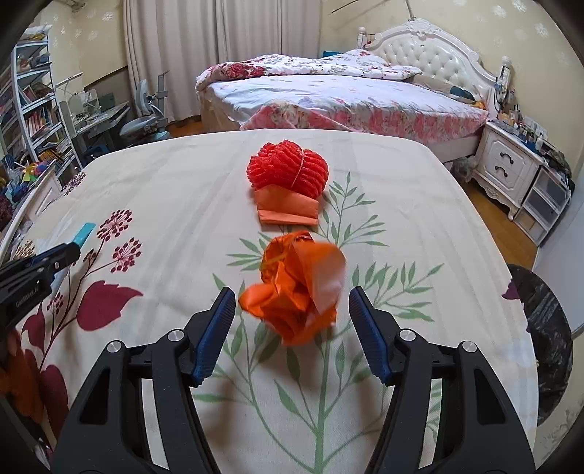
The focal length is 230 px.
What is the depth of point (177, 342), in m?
0.067
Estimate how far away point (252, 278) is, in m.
0.162
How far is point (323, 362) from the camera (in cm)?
11.9
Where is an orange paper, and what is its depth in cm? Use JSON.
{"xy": [303, 272], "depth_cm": 10.0}
